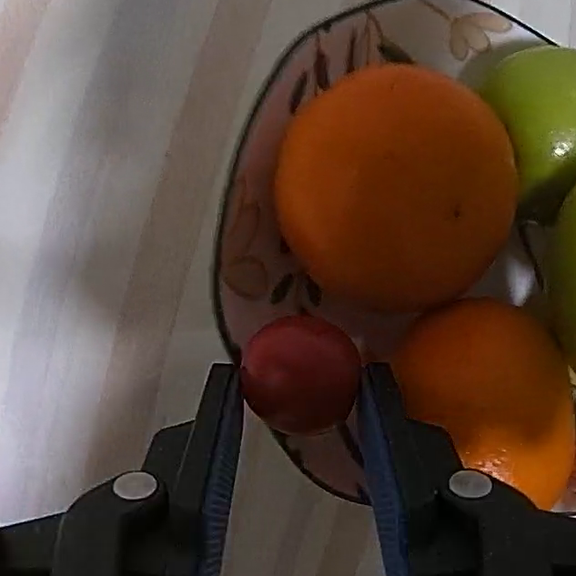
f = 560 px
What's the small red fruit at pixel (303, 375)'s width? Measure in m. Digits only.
0.025
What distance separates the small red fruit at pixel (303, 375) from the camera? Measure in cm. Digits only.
10.8
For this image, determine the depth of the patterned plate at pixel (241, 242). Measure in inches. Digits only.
5.3
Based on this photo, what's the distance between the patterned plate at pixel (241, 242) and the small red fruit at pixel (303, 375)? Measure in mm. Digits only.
39
